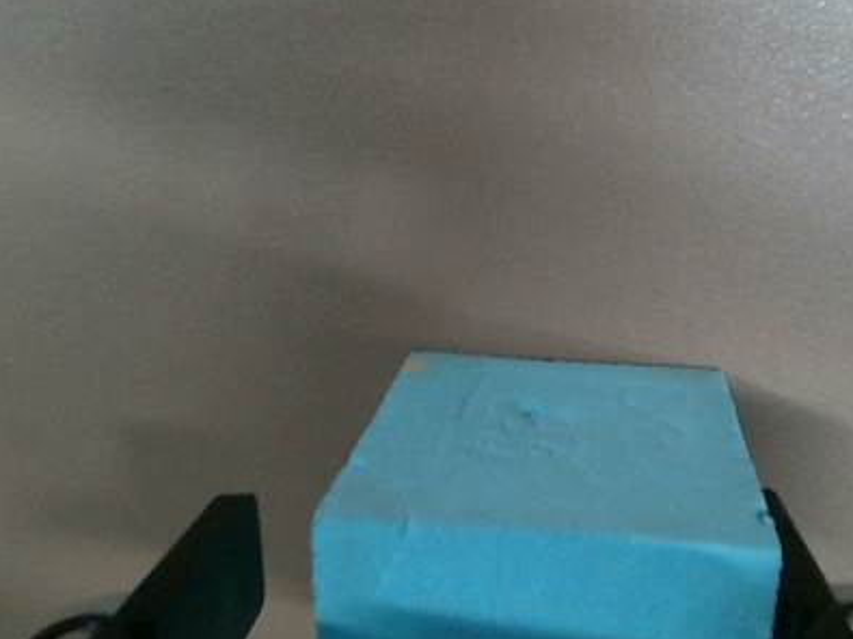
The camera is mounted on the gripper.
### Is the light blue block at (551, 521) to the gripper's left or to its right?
right

